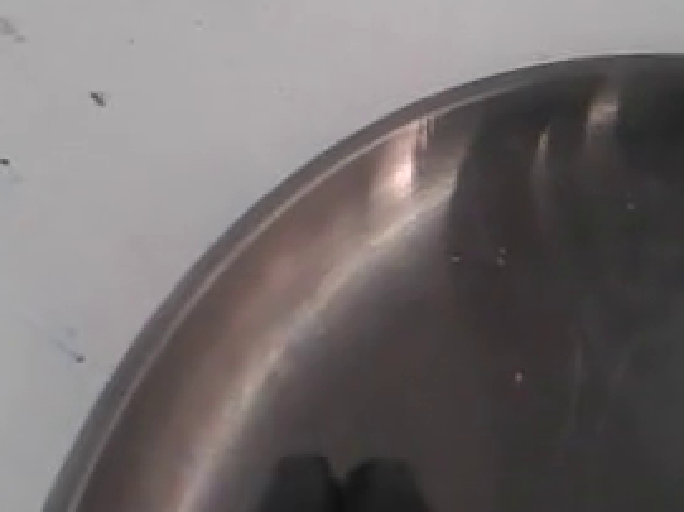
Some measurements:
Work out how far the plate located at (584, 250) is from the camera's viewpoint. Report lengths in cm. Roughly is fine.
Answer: 21cm
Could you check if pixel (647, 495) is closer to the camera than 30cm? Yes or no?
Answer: yes
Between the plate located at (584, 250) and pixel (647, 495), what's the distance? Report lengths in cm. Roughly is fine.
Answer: 4cm
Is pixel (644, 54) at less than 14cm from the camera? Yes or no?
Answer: no
